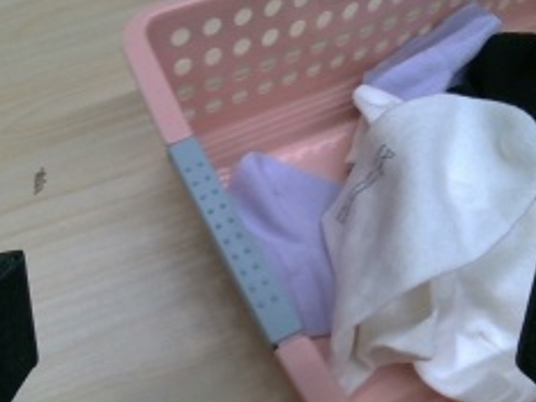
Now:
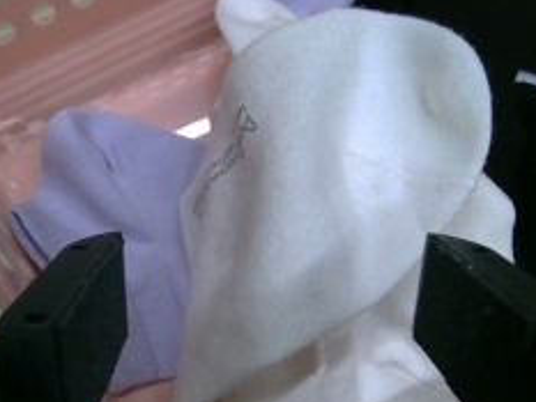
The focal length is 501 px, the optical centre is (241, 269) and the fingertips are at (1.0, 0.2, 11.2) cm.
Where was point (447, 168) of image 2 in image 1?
[518, 186]
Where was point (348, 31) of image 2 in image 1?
[449, 104]
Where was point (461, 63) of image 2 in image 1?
[524, 124]
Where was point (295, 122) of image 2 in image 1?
[421, 151]
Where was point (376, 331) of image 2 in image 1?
[466, 309]
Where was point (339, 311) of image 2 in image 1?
[453, 259]
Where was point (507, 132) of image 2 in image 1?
out of view
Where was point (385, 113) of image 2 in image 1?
[472, 157]
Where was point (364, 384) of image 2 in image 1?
[459, 349]
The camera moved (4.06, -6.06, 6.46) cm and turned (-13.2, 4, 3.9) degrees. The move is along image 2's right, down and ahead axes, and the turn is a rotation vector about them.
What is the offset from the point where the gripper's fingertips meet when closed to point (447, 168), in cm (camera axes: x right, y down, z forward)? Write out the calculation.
In image 1: (518, 186)
Lens distortion: small
With the camera's turn undone = (518, 186) rotated by (13.2, -4, -3.9) degrees = (481, 47)
Disparity in y = 47 - 168 = -121 px
Pixels from centre = 47 - 269 = -222 px
Depth = (focal length × move down - pixels from centre × move ahead) / disparity = (501 × (-6.06) - (-222) × 6.46) / (-121) = (-3036.06 - (-1434.12)) / (-121) = -1601.94 / (-121) = 13.2 cm
Right of the camera = (x - centre x) × depth / focal length = (447 - 241) × 13.2 / 501 = 5.4 cm
Down from the camera = (y - centre y) × depth / focal length = (168 - 269) × 13.2 / 501 = -2.7 cm
Offset = (right, down, depth) - fingertips = (5.4, -2.7, 13.2) - (1.0, 0.2, 11.2) = (4.4, -2.9, 2.0) cm
If I closed now, would that point be between the fingertips? no
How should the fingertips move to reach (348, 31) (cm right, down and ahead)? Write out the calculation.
In image 1: (449, 104)
Lens distortion: small
With the camera's turn undone = (449, 104) rotated by (13.2, -4, -3.9) degrees = (413, -45)
Disparity in y = -45 - 31 = -76 px
Pixels from centre = -45 - 269 = -314 px
Depth = (focal length × move down - pixels from centre × move ahead) / disparity = (501 × (-6.06) - (-314) × 6.46) / (-76) = (-3036.06 - (-2028.44)) / (-76) = -1007.62 / (-76) = 13.3 cm
Right of the camera = (x - centre x) × depth / focal length = (348 - 241) × 13.3 / 501 = 2.8 cm
Down from the camera = (y - centre y) × depth / focal length = (31 - 269) × 13.3 / 501 = -6.3 cm
Offset = (right, down, depth) - fingertips = (2.8, -6.3, 13.3) - (1.0, 0.2, 11.2) = (1.8, -6.5, 2.1) cm
If I closed now, would that point be between the fingertips? no
